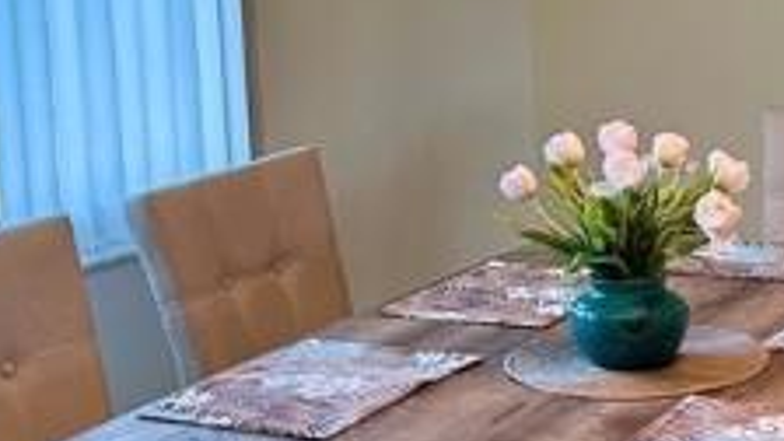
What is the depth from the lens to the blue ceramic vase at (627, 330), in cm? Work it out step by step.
Opposite edges: (568, 322), (688, 322)
Actual span across the view ~ 16.9 cm
Apparent span = 688 - 568 = 120 px
Focal length ~ 1730 px
Depth = focal length * actual span / apparent span = 1730 * 16.9 / 120 = 243.6 cm
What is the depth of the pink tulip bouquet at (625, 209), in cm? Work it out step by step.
Opposite edges: (500, 188), (748, 188)
Actual span across the view ~ 34.6 cm
Apparent span = 748 - 500 = 248 px
Depth = focal length * actual span / apparent span = 1730 * 34.6 / 248 = 241.4 cm
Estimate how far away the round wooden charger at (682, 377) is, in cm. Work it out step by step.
Opposite edges: (504, 373), (767, 351)
Actual span across the view ~ 37.5 cm
Apparent span = sqrt((767 - 504)**2 + (373 - 351)**2) = 264 px
Depth = focal length * actual span / apparent span = 1730 * 37.5 / 264 = 245.7 cm
